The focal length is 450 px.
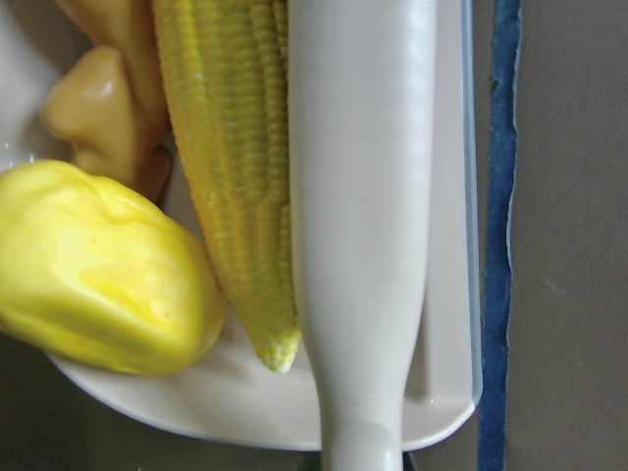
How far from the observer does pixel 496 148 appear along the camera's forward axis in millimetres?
173

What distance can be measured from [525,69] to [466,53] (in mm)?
22

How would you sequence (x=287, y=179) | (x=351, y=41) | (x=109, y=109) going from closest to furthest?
(x=351, y=41)
(x=287, y=179)
(x=109, y=109)

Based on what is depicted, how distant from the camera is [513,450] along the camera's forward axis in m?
0.183

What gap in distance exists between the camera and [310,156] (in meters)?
0.119

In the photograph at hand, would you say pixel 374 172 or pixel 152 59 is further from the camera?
pixel 152 59

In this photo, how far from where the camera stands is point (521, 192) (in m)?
0.172

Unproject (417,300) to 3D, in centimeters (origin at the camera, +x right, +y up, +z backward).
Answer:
(2.8, -1.8, -12.3)

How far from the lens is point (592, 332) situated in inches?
6.66

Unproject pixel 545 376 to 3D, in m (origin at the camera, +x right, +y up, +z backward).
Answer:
(0.089, -0.055, -0.176)

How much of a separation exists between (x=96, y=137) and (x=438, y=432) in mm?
174

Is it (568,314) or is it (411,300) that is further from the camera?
(568,314)

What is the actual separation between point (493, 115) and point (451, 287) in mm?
68

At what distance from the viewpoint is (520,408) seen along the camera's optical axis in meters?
0.181

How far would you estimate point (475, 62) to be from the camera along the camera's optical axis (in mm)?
172

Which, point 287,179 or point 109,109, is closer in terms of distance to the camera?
point 287,179

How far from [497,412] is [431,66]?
0.139 m

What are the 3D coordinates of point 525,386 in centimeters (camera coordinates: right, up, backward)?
(8.3, -6.0, -17.9)

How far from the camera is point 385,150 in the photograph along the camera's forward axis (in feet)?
0.375

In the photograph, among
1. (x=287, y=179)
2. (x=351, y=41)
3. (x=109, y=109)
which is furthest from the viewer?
(x=109, y=109)

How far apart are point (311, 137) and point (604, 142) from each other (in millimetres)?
113

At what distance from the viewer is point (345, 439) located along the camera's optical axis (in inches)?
4.63

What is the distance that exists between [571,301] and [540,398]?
4.1 centimetres
